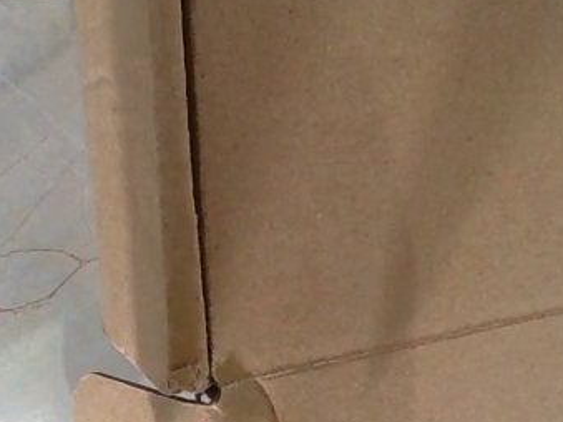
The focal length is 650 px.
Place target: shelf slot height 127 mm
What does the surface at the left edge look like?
Pale grey with thin brownish veins
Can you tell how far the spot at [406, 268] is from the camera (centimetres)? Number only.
10
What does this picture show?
It shows a close-up of part of a brown cardboard box with a folded side and a crease, next to a pale grey surface with thin brownish veins.
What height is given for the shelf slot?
127 mm
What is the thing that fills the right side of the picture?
A flat cardboard panel
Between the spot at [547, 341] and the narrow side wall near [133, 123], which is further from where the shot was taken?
spot at [547, 341]
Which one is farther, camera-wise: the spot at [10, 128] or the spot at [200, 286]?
spot at [10, 128]
